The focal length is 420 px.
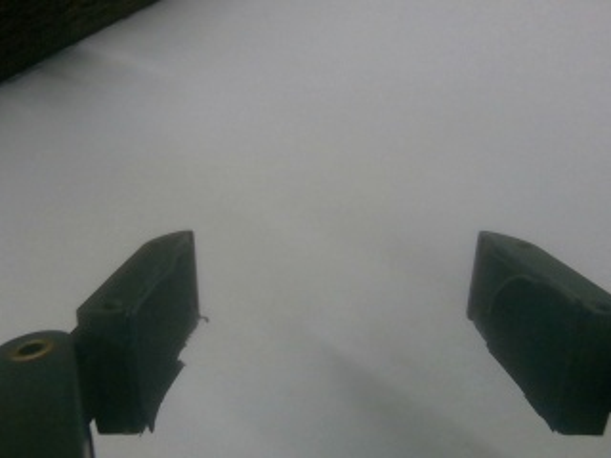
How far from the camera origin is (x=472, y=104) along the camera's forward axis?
0.240m

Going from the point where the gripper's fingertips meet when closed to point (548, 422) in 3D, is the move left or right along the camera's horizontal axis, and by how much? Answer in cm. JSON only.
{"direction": "right", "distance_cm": 3.7}

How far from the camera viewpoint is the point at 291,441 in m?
0.136

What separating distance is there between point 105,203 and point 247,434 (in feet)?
0.465

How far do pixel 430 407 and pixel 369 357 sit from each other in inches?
1.01

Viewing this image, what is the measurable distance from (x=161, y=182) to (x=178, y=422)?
12.6cm

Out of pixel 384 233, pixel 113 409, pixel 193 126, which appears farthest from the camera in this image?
pixel 193 126

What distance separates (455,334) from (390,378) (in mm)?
30

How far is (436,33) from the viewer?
11.63 inches

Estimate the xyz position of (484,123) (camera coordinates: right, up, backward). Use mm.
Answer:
(98, 58, -228)

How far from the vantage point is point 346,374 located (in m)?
0.148

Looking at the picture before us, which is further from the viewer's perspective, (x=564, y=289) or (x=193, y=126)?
(x=193, y=126)

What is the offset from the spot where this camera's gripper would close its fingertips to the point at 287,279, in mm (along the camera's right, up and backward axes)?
(-14, -15, -63)

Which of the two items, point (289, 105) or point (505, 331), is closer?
point (505, 331)

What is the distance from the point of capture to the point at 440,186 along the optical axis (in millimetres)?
201

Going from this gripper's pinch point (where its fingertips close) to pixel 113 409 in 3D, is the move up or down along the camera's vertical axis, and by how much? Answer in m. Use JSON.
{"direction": "down", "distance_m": 0.023}

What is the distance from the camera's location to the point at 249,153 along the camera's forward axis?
230 mm

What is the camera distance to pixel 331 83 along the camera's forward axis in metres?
0.267

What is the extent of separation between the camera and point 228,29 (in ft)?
1.089

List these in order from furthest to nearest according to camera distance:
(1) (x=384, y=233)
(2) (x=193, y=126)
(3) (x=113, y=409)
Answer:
(2) (x=193, y=126) → (1) (x=384, y=233) → (3) (x=113, y=409)

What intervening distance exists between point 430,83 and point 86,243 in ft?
0.708

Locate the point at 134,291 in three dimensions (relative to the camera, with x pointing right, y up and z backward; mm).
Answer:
(-30, -11, -71)

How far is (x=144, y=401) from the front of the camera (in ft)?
0.226

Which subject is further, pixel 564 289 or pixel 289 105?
pixel 289 105

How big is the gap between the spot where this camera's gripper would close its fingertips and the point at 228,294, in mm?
75

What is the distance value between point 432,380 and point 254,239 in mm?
95

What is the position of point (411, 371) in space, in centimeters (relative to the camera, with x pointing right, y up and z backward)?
(3.7, -5.0, -14.7)
